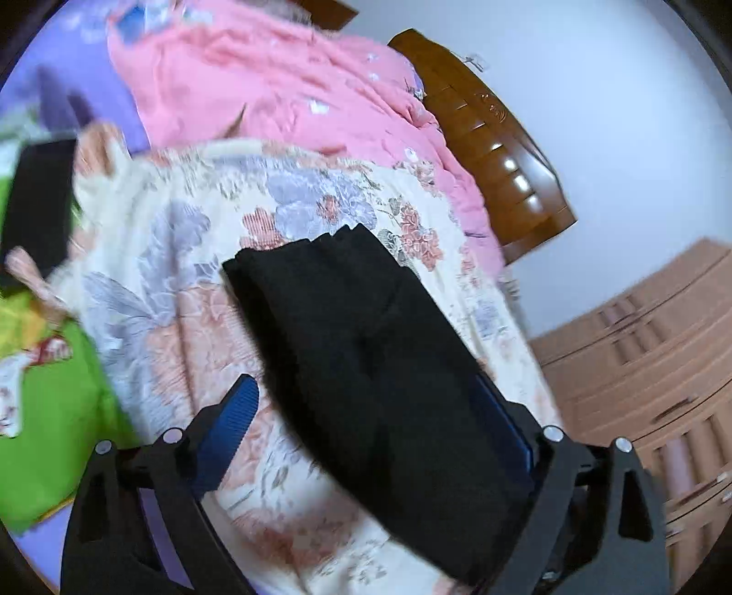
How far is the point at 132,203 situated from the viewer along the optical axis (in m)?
0.12

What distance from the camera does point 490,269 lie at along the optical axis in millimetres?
1150

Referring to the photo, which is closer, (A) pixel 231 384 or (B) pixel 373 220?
(A) pixel 231 384

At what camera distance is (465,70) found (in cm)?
128.6

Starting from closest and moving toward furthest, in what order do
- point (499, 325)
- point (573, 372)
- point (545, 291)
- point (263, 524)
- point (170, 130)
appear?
point (263, 524), point (170, 130), point (499, 325), point (573, 372), point (545, 291)

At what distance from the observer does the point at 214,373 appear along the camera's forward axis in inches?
4.81

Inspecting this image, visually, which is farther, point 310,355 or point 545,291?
point 545,291

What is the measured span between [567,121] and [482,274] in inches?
63.77

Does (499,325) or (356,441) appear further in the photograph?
(499,325)

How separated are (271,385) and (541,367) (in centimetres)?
171.0

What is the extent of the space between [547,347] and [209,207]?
191.6 cm

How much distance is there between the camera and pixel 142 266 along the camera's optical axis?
0.373 ft

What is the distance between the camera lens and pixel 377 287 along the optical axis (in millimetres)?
210

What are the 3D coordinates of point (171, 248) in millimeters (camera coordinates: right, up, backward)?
(-103, 28, -124)

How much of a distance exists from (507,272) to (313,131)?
1629 mm

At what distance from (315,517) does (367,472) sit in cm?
4.2

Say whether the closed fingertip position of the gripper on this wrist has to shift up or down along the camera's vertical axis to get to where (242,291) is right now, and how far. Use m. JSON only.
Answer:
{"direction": "up", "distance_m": 0.040}

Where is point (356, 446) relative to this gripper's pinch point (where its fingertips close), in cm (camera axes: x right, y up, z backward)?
(-0.4, -4.5, -1.0)

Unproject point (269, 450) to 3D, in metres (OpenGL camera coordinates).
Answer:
(-0.050, -0.079, -0.129)

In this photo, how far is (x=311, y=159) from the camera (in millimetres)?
307

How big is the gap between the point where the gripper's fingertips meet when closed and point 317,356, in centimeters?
2.9

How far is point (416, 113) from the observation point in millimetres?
1037

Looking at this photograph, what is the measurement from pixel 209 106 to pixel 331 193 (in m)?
0.20

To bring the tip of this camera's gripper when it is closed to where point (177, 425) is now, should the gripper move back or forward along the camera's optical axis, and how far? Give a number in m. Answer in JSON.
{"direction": "back", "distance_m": 0.026}

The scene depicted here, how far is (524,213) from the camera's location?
55.86 inches

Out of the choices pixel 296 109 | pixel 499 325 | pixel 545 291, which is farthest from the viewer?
pixel 545 291

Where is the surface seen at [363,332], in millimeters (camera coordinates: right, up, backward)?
(-1, -19, -179)
